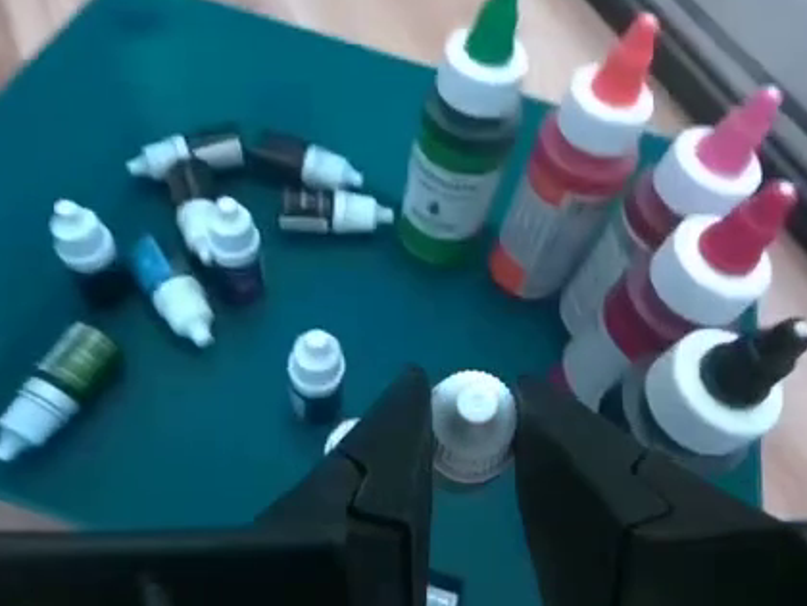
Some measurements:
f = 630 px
Select right or left: where is the tiny bottle at pixel (85, 245) relative to the white cap at pixel (473, 401) in the photo?
(1) right
(2) left
Answer: (2)
Measured from the camera, is the white cap at pixel (473, 401) closer or farther than the tiny bottle at pixel (85, 245)?
(1) farther
(2) closer
Answer: (2)
From the camera's view, to reach the dark food coloring bottle at pixel (75, 370), which way must the white cap at pixel (473, 401) travel horizontally?
(1) left
(2) right
Answer: (1)
If the robot picked up the tiny bottle at pixel (85, 245) and carried it over to the white cap at pixel (473, 401), would it move up or down in the image?
(1) up
(2) down
Answer: (2)
Is the tiny bottle at pixel (85, 245) narrow enough for the robot's fingers, which open to 8 mm?
(1) Yes
(2) No
Answer: (2)
